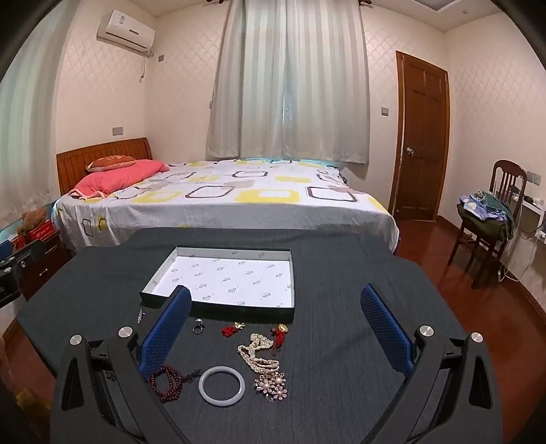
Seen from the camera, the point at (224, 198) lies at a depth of 83.8 cm.
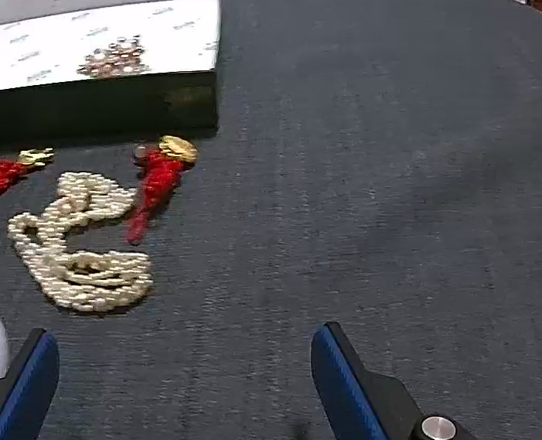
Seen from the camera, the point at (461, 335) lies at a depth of 16.3 cm.
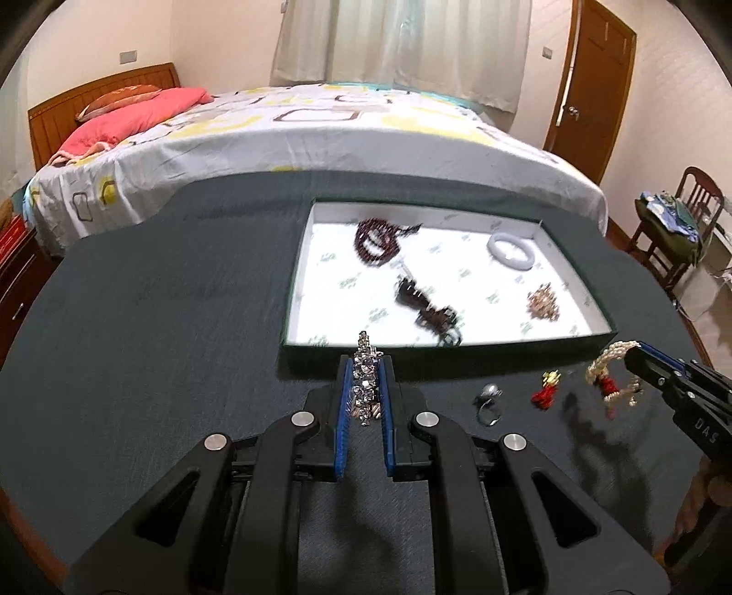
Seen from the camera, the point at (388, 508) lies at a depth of 13.6 cm.
